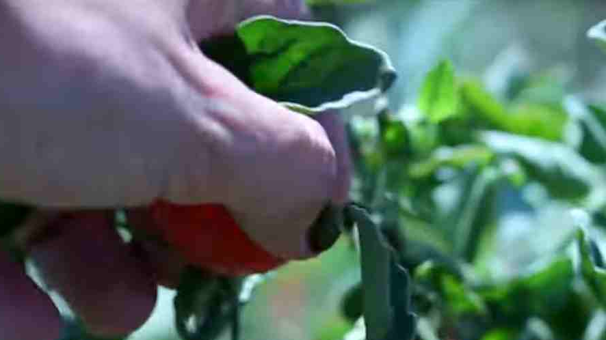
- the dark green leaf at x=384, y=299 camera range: 49.9 cm
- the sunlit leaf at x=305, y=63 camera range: 51.5 cm
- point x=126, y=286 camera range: 55.7 cm
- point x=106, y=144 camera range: 45.2 cm
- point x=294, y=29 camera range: 51.0 cm
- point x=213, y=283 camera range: 56.1 cm
